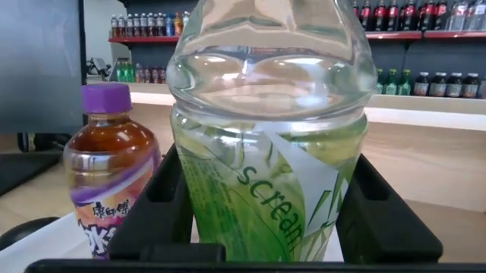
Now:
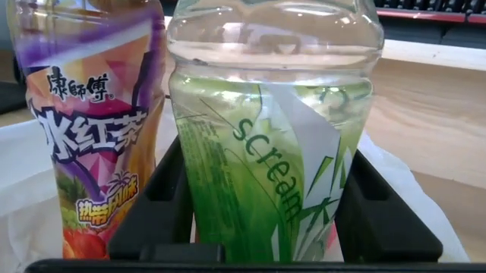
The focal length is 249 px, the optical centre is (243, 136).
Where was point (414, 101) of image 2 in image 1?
[369, 138]
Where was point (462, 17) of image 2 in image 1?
[418, 35]
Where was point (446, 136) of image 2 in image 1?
[399, 164]
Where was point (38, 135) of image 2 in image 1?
[71, 222]
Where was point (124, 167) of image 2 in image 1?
hidden
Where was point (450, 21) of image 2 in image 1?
[409, 39]
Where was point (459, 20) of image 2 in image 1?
[416, 38]
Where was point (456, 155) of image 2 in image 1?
[410, 178]
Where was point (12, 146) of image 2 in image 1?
[54, 235]
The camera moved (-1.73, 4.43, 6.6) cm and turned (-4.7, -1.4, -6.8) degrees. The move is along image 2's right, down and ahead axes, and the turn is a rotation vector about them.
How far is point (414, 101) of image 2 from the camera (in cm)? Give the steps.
Match in image 1: (369, 138)
Lens distortion: small
Corrected for the turn = (369, 138) rotated by (4.7, 1.4, 6.8) degrees = (377, 133)
Shift in x = 377 - 414 = -37 px
Pixels from centre = 377 - 243 = 134 px
Depth = (focal length · move right - pixels from centre · move ahead) / shift = (249 · (-1.73) - 134 · 6.6) / (-37) = (-430.77 - 884.4) / (-37) = -1315.17 / (-37) = 35.5 cm
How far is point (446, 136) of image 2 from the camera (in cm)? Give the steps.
Match in image 1: (399, 164)
Lens distortion: small
Corrected for the turn = (399, 164) rotated by (4.7, 1.4, 6.8) degrees = (403, 162)
Shift in x = 403 - 446 = -43 px
Pixels from centre = 403 - 243 = 160 px
Depth = (focal length · move right - pixels from centre · move ahead) / shift = (249 · (-1.73) - 160 · 6.6) / (-43) = (-430.77 - 1056) / (-43) = -1486.77 / (-43) = 34.6 cm
